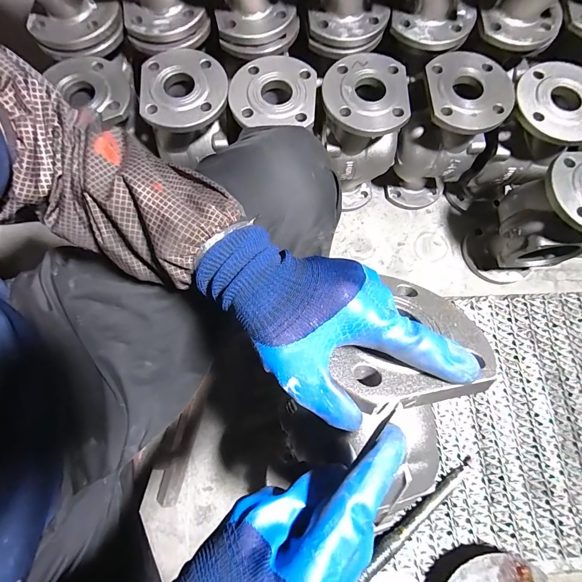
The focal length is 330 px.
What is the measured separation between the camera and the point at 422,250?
77.6 centimetres

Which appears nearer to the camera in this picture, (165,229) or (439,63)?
(165,229)

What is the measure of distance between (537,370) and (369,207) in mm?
470

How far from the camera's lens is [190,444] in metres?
0.64

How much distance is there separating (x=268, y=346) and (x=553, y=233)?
60.6 centimetres

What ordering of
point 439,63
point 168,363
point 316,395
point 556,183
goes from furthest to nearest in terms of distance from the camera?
1. point 439,63
2. point 556,183
3. point 168,363
4. point 316,395

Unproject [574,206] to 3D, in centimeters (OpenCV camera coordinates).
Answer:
(43.1, -12.9, 50.2)

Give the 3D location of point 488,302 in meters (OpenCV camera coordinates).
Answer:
(0.323, 0.020, 0.540)

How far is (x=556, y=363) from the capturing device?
52.1 centimetres

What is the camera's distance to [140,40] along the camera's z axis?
0.56m

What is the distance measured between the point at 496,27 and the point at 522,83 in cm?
10.5

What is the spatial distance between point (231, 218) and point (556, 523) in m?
0.61

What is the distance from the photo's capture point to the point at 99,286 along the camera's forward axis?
0.30 meters

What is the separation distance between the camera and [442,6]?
538mm

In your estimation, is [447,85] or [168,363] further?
[447,85]

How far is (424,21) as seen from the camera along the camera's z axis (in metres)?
0.55

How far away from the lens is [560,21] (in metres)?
0.56

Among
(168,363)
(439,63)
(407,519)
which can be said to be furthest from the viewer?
(439,63)

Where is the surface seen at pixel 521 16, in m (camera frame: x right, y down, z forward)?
(0.387, -0.459, 0.553)

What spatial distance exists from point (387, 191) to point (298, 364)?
697 mm

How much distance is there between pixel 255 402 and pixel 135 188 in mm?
561

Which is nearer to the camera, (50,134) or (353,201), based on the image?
(50,134)

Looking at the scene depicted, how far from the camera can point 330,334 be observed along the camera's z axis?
199 millimetres
